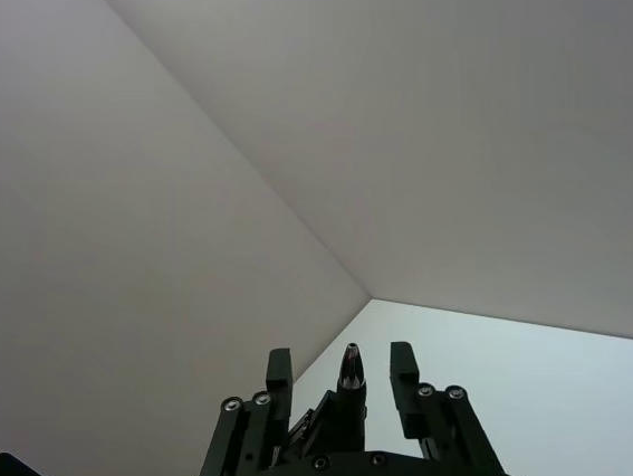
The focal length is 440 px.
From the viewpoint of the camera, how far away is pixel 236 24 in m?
0.501

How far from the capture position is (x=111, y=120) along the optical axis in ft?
2.682

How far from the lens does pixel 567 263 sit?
385 millimetres

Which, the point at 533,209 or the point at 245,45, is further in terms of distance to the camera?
the point at 245,45

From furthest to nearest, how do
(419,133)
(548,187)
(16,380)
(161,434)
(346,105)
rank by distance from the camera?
(161,434)
(16,380)
(346,105)
(419,133)
(548,187)

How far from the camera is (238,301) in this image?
0.866 metres

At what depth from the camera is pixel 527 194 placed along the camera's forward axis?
1.170 feet

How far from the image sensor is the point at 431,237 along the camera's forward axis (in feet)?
1.767

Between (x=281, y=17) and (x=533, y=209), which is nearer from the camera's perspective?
(x=533, y=209)

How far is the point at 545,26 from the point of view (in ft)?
0.788

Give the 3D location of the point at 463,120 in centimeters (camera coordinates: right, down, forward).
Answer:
(11.7, -9.3, 34.3)

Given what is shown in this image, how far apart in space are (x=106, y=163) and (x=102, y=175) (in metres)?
0.024

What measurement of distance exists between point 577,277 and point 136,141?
0.754m

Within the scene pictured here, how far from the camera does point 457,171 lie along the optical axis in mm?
401

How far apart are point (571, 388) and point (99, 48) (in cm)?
91.6

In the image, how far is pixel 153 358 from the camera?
0.808 m

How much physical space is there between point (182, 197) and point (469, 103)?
2.101ft

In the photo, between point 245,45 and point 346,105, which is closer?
point 346,105

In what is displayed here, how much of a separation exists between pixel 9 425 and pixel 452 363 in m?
0.710

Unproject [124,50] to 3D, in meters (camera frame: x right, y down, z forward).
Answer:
(-0.365, -0.357, 0.838)

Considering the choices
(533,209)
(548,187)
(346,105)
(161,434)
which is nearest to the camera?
(548,187)

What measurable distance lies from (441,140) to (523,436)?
0.291 metres

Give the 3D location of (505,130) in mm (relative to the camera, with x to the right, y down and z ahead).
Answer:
(140, -80, 320)
